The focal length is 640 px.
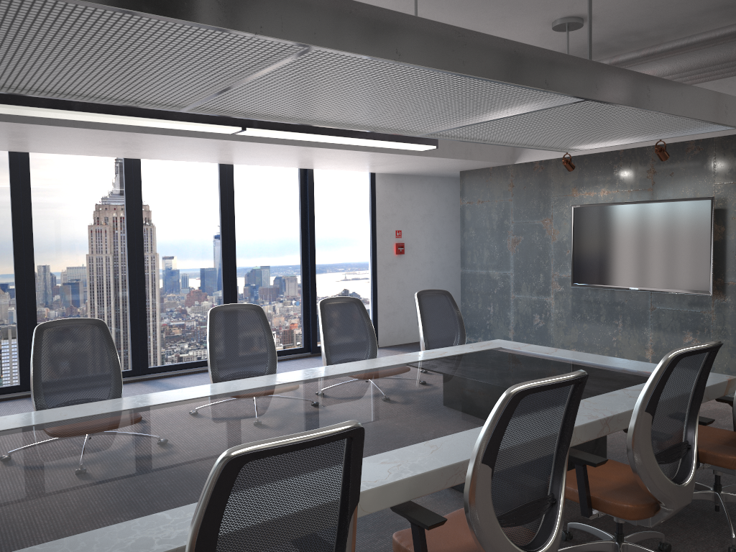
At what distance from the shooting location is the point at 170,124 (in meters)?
4.59

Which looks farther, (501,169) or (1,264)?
(501,169)

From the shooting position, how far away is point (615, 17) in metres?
5.13

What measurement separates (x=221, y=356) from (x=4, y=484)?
202 centimetres

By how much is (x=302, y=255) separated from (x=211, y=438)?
19.6 feet

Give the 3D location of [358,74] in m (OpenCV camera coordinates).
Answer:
(-0.04, -0.87, 2.74)

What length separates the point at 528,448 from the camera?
2244 millimetres

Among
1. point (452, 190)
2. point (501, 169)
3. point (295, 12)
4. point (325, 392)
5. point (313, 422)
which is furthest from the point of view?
point (452, 190)

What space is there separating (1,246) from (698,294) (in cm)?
707

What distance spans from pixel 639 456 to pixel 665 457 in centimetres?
16

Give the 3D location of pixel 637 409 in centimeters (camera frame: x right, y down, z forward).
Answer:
(110, 55, 262)

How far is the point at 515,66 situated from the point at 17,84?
2215mm

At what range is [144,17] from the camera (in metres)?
2.00

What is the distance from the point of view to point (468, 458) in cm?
248

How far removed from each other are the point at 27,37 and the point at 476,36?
67.9 inches

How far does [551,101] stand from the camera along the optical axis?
11.0 ft

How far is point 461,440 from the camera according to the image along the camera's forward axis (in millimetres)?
2692

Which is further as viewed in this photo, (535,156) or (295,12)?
(535,156)

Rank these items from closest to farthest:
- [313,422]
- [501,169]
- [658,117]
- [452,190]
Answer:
[313,422]
[658,117]
[501,169]
[452,190]

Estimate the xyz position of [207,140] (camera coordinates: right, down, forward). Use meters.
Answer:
(-1.49, -1.26, 5.91)

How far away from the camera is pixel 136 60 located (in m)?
2.46

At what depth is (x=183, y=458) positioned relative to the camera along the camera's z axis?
8.32ft

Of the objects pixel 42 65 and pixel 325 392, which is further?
pixel 325 392
